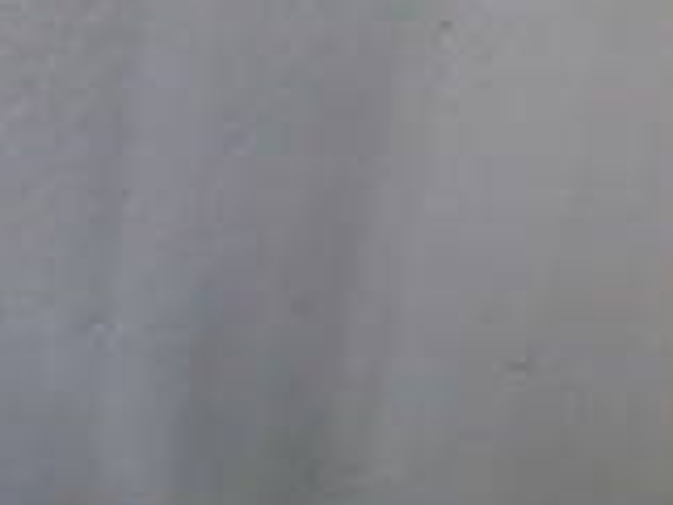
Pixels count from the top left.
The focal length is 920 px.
* **sensor-to-pixel 447,275 distance (cm):** 22
* **pixel 10,69 → pixel 633,427 length (cm):** 17
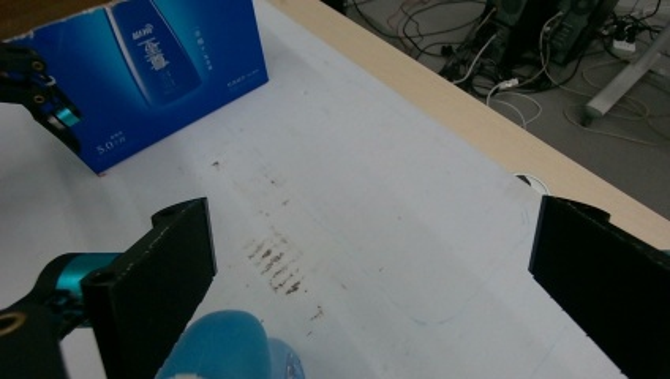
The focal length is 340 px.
* **sensor-to-pixel 534,360 distance (cm):** 28
* **pixel 82,135 → the smudges seen at 277,264 length (cm):** 25
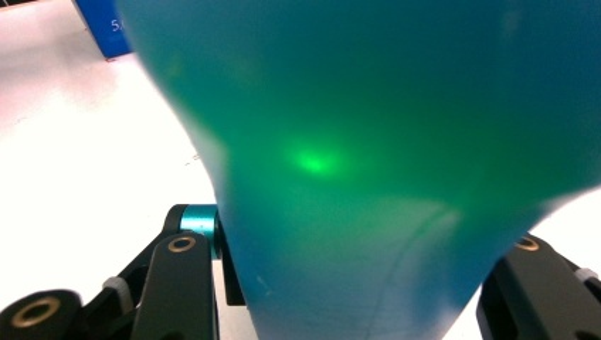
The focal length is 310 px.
* **sensor-to-pixel 102,234 distance (cm):** 18
* **pixel 105,169 → pixel 160,196 length (cm):** 5
